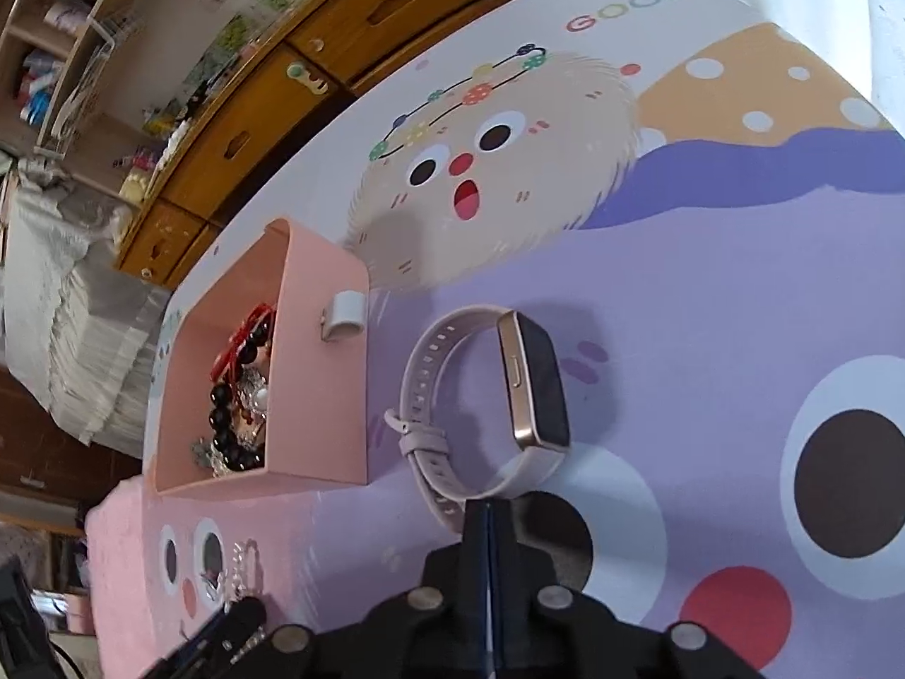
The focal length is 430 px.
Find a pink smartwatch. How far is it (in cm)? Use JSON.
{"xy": [484, 399], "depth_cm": 15.4}
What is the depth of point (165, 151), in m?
0.659
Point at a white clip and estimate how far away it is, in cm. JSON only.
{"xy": [342, 316], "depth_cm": 16.2}
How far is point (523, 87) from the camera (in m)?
0.186
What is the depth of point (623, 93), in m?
0.152
